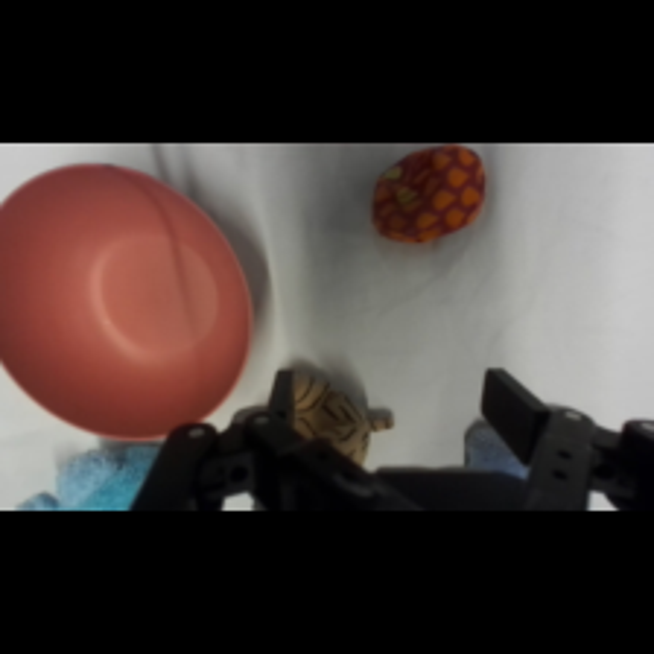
Q: For this image, determine the depth of the spot at pixel (351, 202).
[a] 460 mm [b] 252 mm
A: b
Q: how far away is the spot at pixel (416, 427) from the camera in this shot
[a] 1360 mm [b] 137 mm [c] 633 mm [d] 295 mm
A: d
Q: Where along the depth axis is the spot at pixel (620, 398), counting from the camera?
[a] 182 mm [b] 76 mm [c] 282 mm [d] 118 mm
A: c
